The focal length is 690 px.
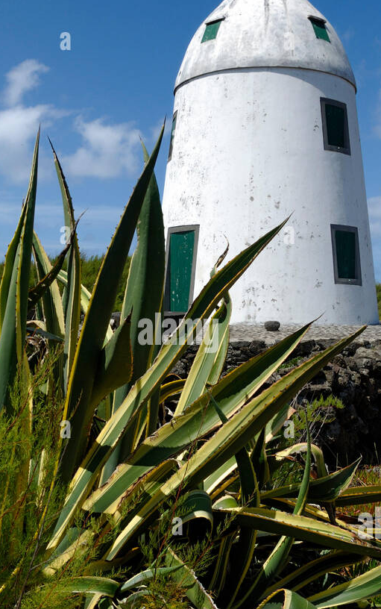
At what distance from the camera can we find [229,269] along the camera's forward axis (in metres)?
2.89

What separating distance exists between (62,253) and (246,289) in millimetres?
10361

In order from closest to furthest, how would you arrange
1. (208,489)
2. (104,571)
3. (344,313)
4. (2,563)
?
(2,563), (104,571), (208,489), (344,313)

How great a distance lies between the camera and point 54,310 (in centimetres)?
349

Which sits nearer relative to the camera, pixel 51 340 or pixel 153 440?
pixel 153 440

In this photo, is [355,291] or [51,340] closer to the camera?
[51,340]

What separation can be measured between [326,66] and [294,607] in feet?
43.7

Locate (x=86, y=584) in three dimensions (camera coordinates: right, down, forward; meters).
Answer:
(-0.32, 0.87, 2.07)

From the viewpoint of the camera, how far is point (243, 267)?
2.86 meters

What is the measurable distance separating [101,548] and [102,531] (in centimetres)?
9

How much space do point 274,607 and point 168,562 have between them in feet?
1.58

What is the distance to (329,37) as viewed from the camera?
14.6 meters

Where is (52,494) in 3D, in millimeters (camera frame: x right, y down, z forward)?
(-407, 559, 1983)

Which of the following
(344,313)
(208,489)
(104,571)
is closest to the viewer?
(104,571)

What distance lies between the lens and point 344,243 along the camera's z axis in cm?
1386

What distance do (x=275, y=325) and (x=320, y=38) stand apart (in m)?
6.19

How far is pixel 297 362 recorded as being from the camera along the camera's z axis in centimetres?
742

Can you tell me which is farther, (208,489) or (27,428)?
(208,489)

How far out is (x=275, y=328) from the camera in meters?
12.1

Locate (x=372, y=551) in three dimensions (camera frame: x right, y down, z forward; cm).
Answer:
(66, 89, 242)

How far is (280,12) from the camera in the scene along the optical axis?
1423 cm

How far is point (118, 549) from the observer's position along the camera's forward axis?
92.2 inches

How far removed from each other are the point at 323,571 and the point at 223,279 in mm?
1271
